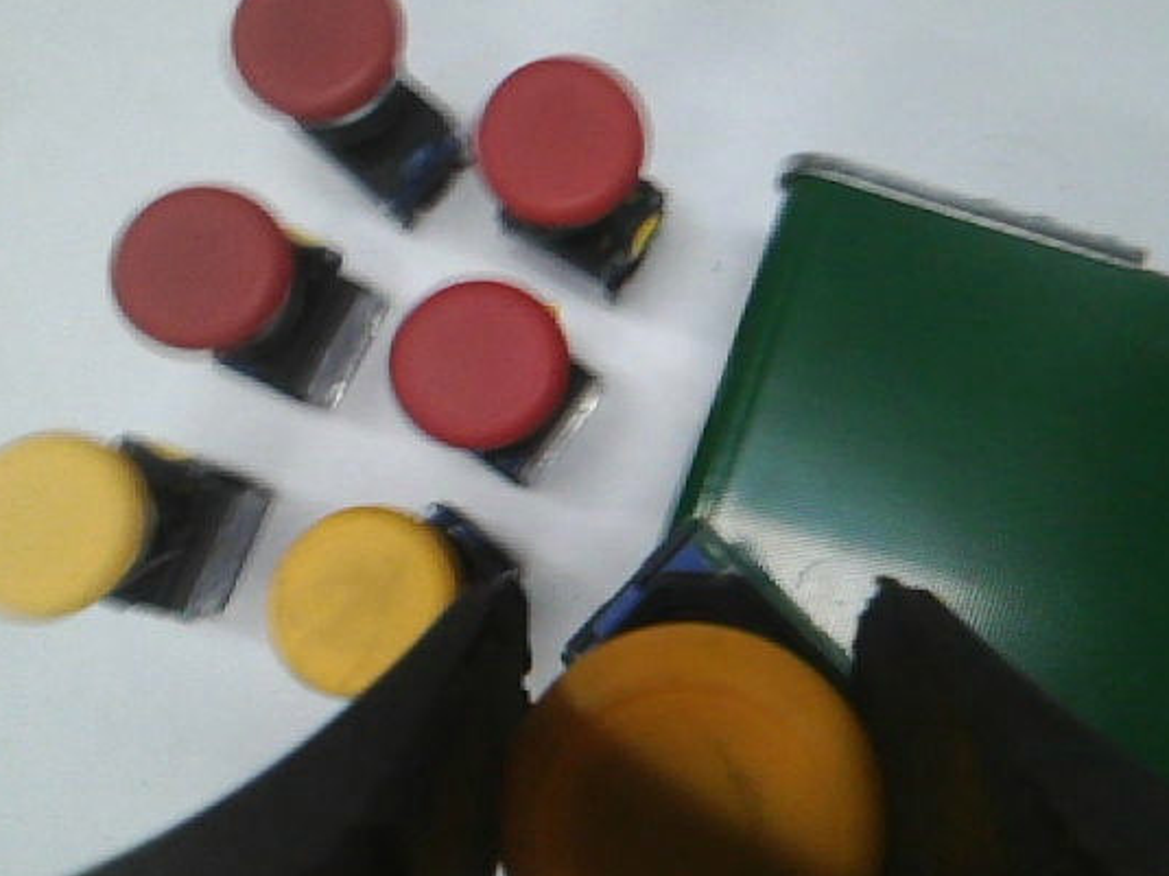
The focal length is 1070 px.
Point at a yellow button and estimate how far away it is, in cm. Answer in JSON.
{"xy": [693, 796], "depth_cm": 10.3}
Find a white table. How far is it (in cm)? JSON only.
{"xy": [1130, 92], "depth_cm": 31.5}
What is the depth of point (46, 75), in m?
0.317
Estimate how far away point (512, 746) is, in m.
0.113
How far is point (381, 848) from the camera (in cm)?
7.5
